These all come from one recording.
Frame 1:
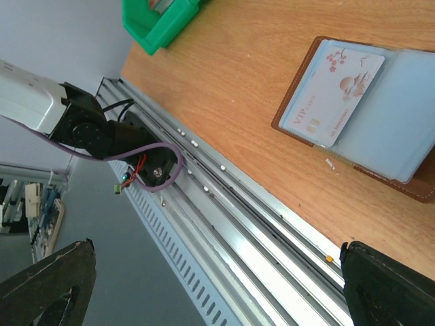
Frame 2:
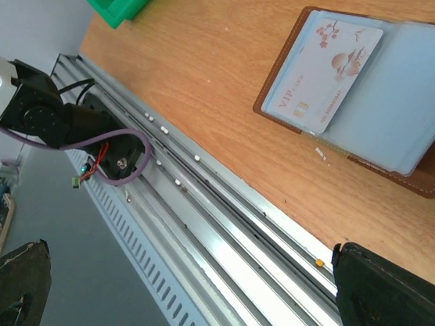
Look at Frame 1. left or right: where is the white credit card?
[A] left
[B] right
B

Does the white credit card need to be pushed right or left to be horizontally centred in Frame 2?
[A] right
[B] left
B

